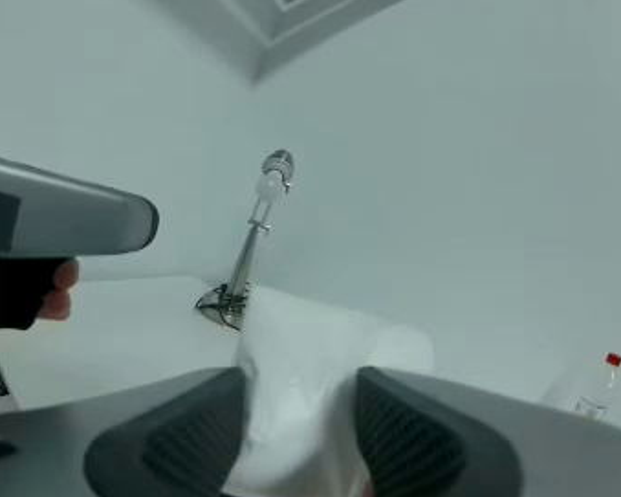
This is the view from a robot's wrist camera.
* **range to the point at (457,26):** 590 mm
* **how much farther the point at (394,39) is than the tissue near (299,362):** 546 mm
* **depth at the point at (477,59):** 575 mm
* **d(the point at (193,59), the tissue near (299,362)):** 837 mm
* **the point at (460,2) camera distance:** 580 mm
